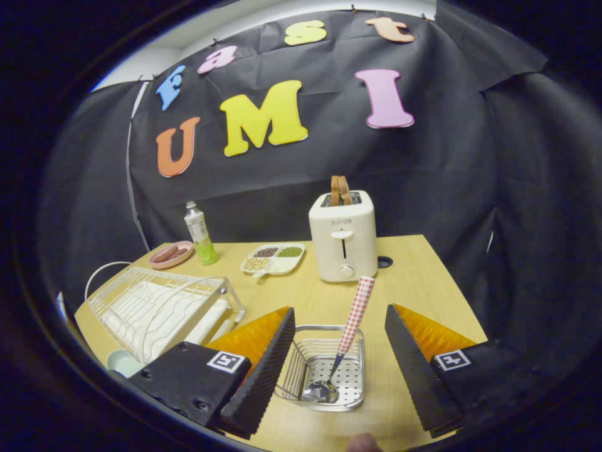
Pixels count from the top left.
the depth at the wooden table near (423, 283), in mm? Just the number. 312
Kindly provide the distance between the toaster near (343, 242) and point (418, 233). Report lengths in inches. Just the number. 18.0
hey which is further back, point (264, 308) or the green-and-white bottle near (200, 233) green-and-white bottle near (200, 233)
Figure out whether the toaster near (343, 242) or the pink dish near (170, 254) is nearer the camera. toaster
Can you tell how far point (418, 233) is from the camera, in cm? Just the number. 63.7
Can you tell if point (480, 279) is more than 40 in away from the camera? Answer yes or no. no
